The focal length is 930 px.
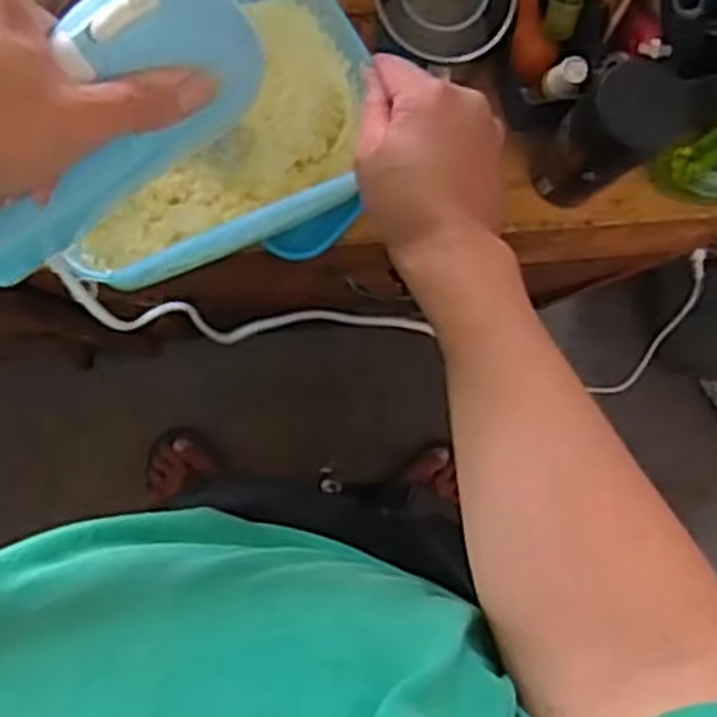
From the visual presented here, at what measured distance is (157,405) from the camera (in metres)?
1.430

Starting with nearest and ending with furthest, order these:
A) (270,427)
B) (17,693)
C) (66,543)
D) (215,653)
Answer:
1. (17,693)
2. (215,653)
3. (66,543)
4. (270,427)

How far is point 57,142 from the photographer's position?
1.135 feet

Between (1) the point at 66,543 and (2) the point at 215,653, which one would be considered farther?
(1) the point at 66,543

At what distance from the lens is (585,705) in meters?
0.347

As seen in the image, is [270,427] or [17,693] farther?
[270,427]

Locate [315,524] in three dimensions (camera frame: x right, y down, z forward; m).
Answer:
(-0.027, 0.103, 0.572)

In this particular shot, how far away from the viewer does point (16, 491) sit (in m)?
1.401

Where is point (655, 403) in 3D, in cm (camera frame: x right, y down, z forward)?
(47.8, 7.4, 149.5)

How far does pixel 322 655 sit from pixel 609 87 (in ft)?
1.048

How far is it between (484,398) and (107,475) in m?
1.109

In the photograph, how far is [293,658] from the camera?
0.319 meters

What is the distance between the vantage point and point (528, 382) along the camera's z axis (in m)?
0.418

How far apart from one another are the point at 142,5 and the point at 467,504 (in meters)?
0.253

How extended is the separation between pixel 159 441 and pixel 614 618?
1.159 metres

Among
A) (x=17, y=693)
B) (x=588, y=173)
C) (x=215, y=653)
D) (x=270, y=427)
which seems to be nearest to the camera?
(x=17, y=693)

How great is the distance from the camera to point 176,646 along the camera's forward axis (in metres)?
0.315

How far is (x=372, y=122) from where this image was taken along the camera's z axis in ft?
1.666

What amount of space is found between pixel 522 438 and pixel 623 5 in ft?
0.967

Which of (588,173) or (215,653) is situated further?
(588,173)

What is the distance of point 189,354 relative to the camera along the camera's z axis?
4.660ft

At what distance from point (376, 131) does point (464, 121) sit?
49 mm

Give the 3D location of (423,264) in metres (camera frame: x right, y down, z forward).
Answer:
(0.033, -0.047, 0.473)
